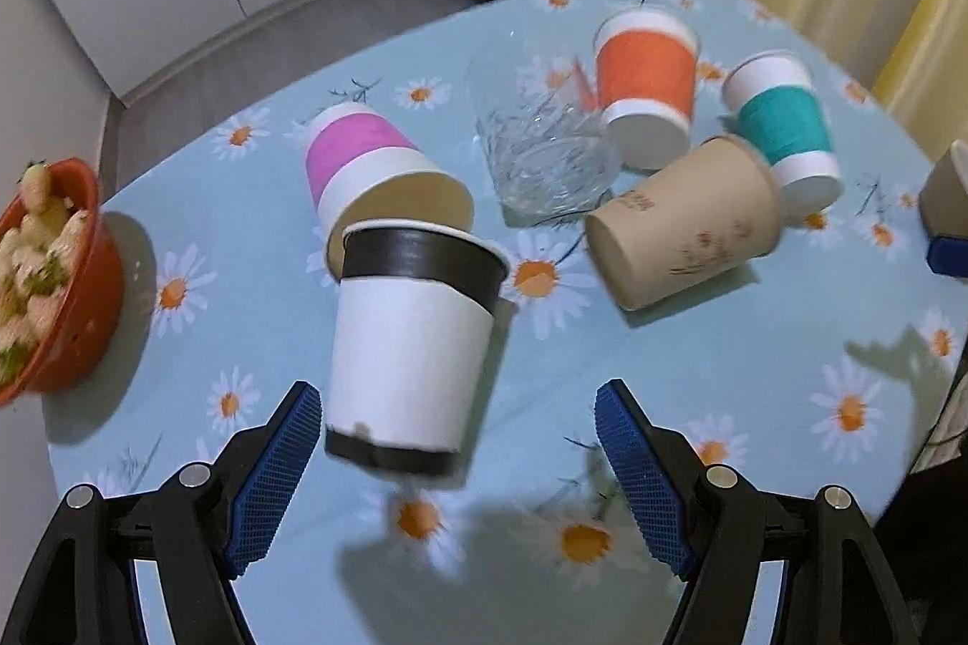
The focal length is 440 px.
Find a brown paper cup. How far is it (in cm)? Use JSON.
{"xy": [707, 212], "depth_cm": 17.3}
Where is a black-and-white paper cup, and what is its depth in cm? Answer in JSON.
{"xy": [421, 283], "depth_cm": 16.0}
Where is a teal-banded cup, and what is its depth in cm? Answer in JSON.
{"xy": [771, 97], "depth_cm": 20.7}
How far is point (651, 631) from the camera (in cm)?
14.1
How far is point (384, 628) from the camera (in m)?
0.154
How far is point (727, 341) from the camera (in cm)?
20.3
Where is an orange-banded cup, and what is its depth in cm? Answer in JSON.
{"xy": [647, 51], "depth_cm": 22.3}
